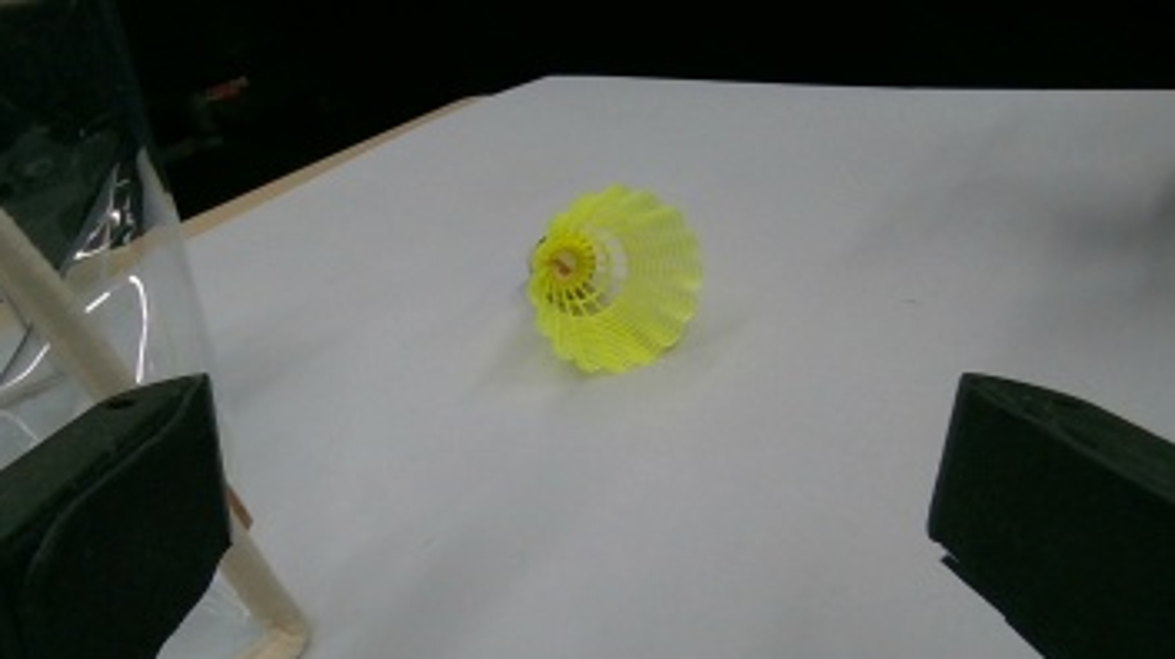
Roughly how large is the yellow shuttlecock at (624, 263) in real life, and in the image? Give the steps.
Actual size ≈ 6.3 cm
Edges: (570, 358), (660, 202)
Apparent size = √((660 − 570)² + (358 − 202)²) = 180 px
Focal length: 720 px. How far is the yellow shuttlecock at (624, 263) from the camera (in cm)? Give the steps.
Depth = focal length × actual size / apparent size = 720 × 6.3 / 180 = 25.2 cm
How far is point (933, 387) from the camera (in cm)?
23.2
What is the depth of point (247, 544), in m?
0.171
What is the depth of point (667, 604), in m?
0.177
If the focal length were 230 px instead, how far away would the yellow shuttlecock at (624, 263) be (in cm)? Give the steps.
Depth = focal length × actual size / apparent size = 230 × 6.3 / 180 = 8.1 cm
